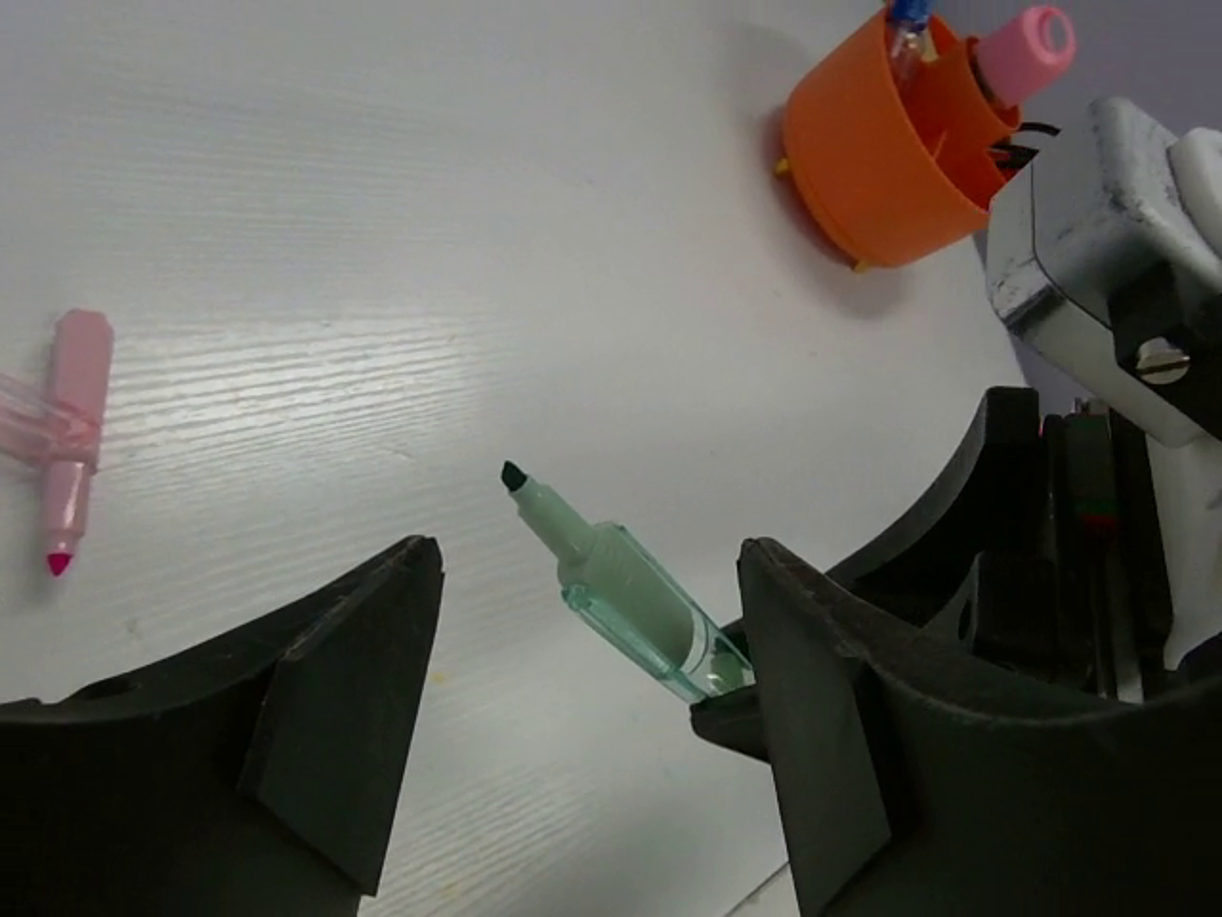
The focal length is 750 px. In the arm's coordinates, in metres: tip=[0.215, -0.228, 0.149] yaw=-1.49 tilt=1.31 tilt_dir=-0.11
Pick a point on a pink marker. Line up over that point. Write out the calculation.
Pink marker: at (1028, 52)
Going straight down, the gripper lands at: (364, 636)
Offset right in the picture ≈ 0.278 m
Offset up in the picture ≈ 0.317 m
Picture right, in the arm's axes = (cos(yaw), sin(yaw)) = (cos(-1.49), sin(-1.49)) = (0.081, -0.997)
Picture up, in the arm's axes = (-sin(yaw), cos(yaw)) = (0.997, 0.081)
Move = offset right * picture right + offset up * picture up = 0.278 * (0.081, -0.997) + 0.317 * (0.997, 0.081) = (0.339, -0.251) m
New position = tip + move = (0.215, -0.228) + (0.339, -0.251) = (0.554, -0.479) m
Length of the move = sqrt(0.339^2 + (-0.251)^2) = 0.422 m
Already lined up (within 0.02 m)? 0.422 >= 0.02, so no
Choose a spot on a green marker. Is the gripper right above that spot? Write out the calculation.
Green marker: at (613, 581)
Going straight down, the gripper lands at: (364, 636)
Offset right in the picture ≈ 0.028 m
Offset up in the picture ≈ 0.003 m
Picture right, in the arm's axes = (cos(yaw), sin(yaw)) = (cos(-1.49), sin(-1.49)) = (0.081, -0.997)
Picture up, in the arm's axes = (-sin(yaw), cos(yaw)) = (0.997, 0.081)
Move = offset right * picture right + offset up * picture up = 0.028 * (0.081, -0.997) + 0.003 * (0.997, 0.081) = (0.005, -0.028) m
New position = tip + move = (0.215, -0.228) + (0.005, -0.028) = (0.220, -0.256) m
Length of the move = sqrt(0.005^2 + (-0.028)^2) = 0.028 m
Lined up (within 0.02 m)? 0.028 >= 0.02, so no
